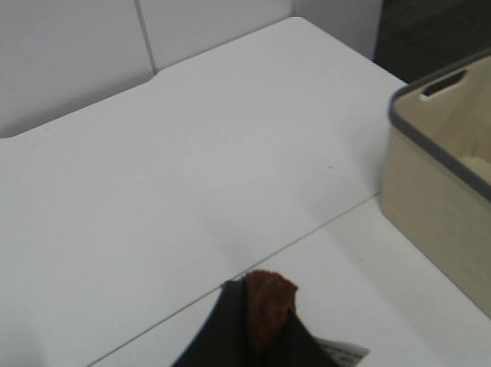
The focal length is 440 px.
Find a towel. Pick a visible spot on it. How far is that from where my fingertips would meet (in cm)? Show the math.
Where the fingertips would meet: pixel (248, 312), depth ≈ 12.1 cm
Towel: pixel (268, 315), depth ≈ 9.6 cm
Forward = object depth − fingertip depth = 9.6 − 12.1 = -2.5 cm
Right of the fingertips ≈ 0.4 cm
Down from the fingertips ≈ -0.6 cm
Straight-line distance = √(forward² + right² + down²) = √((-2.5)² + 0.4² + (-0.6)²) = 2.6 cm
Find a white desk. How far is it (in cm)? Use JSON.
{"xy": [143, 189], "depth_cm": 82.2}
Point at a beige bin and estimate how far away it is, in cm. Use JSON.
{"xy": [467, 207], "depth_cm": 53.8}
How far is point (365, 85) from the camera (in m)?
0.958
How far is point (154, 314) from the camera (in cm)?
65.5
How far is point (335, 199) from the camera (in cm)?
76.2
